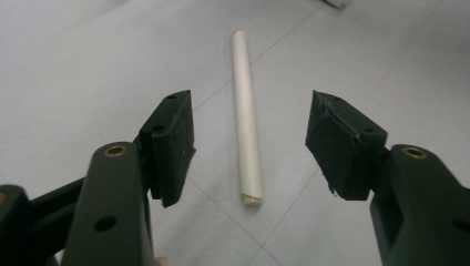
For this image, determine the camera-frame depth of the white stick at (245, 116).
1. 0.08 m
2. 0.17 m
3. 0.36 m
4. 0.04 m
2. 0.17 m
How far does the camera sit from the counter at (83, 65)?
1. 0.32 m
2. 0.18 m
2. 0.18 m
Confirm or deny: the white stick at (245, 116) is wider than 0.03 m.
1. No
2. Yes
1. No
